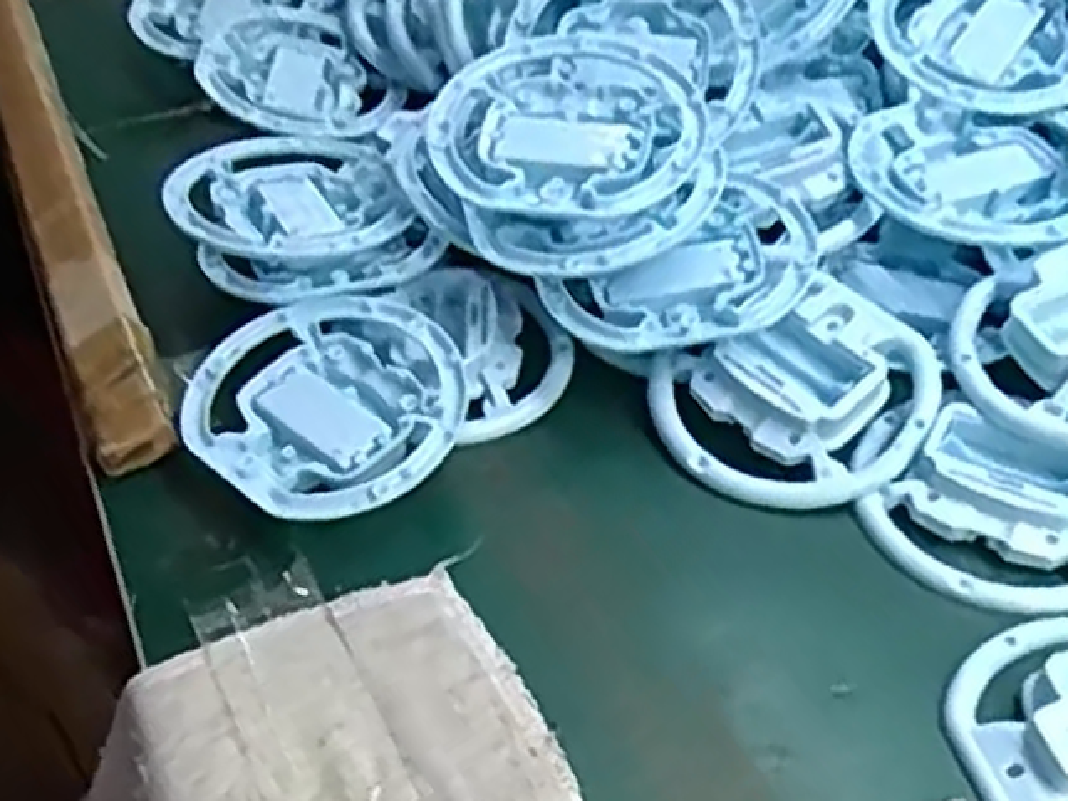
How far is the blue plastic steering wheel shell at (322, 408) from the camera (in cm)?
48.9
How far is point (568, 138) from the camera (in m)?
0.503
